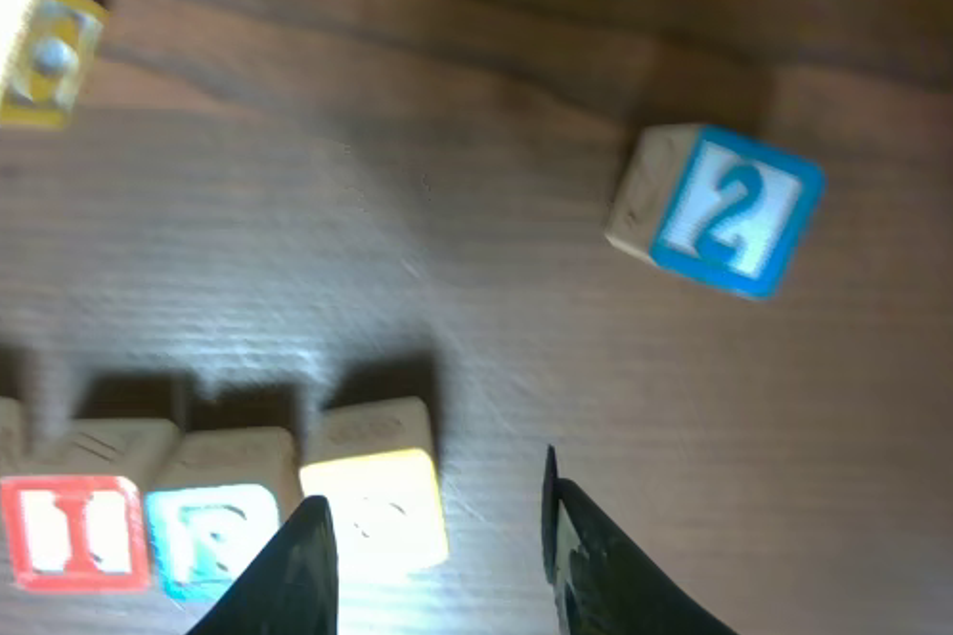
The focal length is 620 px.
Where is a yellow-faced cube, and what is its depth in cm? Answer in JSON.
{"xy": [368, 465], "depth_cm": 14.1}
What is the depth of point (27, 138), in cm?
14.7
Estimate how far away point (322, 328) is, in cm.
16.3
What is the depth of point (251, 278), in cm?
15.8
